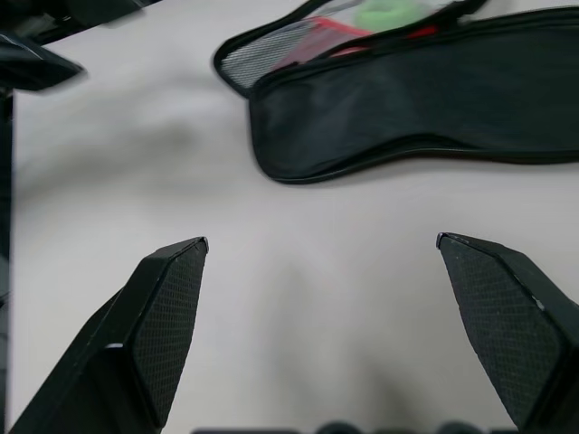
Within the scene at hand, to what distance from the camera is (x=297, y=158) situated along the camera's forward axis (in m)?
0.230

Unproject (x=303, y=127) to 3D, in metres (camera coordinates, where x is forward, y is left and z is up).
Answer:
(0.245, -0.013, 0.061)

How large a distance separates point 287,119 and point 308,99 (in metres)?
0.023

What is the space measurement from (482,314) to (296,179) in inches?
6.13

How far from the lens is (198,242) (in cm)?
10.0

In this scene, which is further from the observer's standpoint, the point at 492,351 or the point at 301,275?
the point at 301,275

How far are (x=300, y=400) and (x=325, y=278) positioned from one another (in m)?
0.056

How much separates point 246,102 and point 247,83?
1.8 centimetres

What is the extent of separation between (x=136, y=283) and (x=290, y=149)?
17.9 centimetres

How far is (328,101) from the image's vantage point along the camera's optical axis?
0.252 metres

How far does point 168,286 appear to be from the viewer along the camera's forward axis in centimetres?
7.3

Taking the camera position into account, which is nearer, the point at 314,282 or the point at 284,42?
the point at 314,282

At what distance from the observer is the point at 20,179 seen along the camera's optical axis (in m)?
0.304

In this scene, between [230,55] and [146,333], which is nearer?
[146,333]

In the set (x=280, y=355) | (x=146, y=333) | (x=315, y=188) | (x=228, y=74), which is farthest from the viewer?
(x=228, y=74)

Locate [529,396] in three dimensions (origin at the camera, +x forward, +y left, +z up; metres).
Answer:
(0.066, -0.045, -0.033)

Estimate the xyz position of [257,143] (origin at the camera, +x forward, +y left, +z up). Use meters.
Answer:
(0.249, 0.019, 0.051)

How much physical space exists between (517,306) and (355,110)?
7.56 inches

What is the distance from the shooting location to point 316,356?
0.505 feet

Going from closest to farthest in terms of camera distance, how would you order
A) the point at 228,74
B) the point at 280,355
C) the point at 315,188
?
the point at 280,355
the point at 315,188
the point at 228,74

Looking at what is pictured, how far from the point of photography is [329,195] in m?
0.217

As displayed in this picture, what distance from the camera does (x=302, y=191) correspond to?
22.5 cm

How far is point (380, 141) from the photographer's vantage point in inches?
8.42
